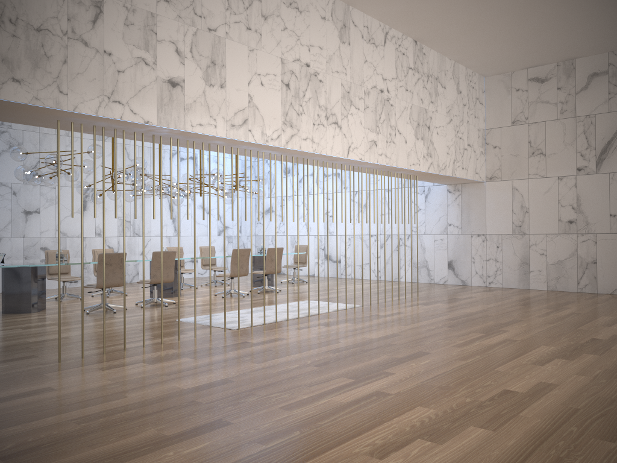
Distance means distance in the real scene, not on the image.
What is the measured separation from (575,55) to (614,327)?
6604 mm

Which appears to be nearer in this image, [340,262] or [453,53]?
[453,53]

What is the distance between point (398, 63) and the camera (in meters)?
9.82

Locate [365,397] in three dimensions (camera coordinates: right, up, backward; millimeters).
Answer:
(444, -1295, -4168)

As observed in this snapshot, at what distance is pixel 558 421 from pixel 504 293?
26.3ft

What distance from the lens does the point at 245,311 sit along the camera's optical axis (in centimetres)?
872

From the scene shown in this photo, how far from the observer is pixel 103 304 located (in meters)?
5.76

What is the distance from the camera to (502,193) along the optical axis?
41.0 ft

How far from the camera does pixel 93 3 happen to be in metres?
5.42

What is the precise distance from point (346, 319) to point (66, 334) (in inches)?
152

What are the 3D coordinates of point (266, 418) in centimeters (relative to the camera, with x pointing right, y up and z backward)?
(-30, -130, -372)

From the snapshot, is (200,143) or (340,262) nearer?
(200,143)

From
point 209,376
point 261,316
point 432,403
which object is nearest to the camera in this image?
point 432,403

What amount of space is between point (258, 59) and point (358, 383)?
4.56m

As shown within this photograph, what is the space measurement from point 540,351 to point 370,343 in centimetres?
183

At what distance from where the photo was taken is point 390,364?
5.22 m

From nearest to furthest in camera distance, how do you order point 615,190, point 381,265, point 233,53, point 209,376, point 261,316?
point 209,376, point 233,53, point 261,316, point 615,190, point 381,265

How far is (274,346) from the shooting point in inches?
240

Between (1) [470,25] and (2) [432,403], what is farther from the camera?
(1) [470,25]

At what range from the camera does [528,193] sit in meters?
12.1

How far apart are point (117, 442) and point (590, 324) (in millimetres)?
6524

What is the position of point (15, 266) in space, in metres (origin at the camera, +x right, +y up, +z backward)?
(-4.46, -0.54, -8.13)

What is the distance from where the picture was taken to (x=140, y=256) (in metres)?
11.3
